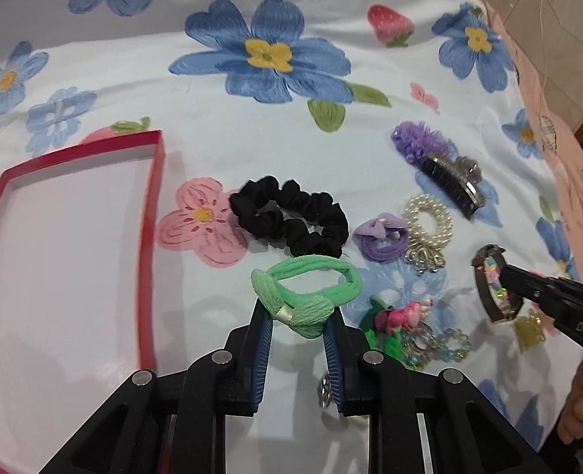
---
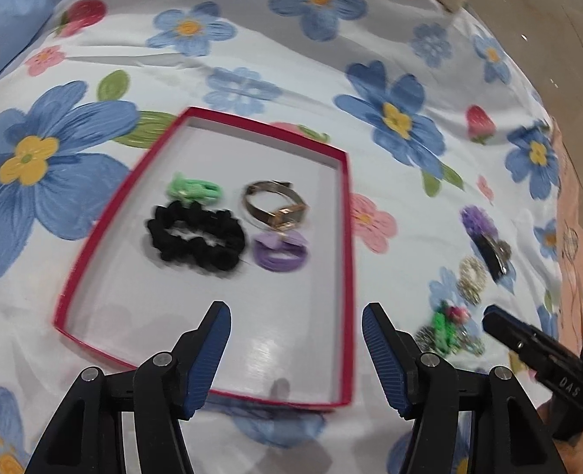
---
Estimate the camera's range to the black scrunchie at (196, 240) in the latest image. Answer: 20.1 cm
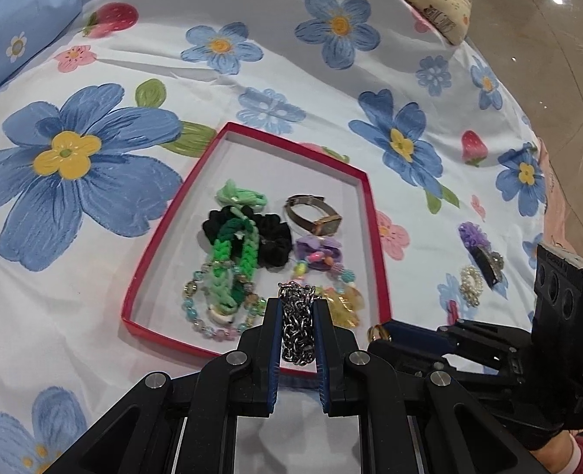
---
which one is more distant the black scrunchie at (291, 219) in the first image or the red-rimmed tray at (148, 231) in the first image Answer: the black scrunchie
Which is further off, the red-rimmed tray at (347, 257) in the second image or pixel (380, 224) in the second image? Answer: pixel (380, 224) in the second image
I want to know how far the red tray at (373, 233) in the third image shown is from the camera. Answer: 30.5 cm
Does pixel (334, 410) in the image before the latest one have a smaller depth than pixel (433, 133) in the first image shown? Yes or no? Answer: yes
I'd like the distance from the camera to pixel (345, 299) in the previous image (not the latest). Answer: 21.7 cm
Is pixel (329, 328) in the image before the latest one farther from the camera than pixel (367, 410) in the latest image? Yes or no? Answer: yes
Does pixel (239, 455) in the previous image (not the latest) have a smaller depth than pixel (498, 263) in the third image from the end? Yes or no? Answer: yes
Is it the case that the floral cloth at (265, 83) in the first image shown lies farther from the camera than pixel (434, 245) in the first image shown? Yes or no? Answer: yes
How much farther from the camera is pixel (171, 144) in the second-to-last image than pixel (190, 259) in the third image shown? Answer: 5.0 cm
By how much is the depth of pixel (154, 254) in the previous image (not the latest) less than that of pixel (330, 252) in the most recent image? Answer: 5.5 cm
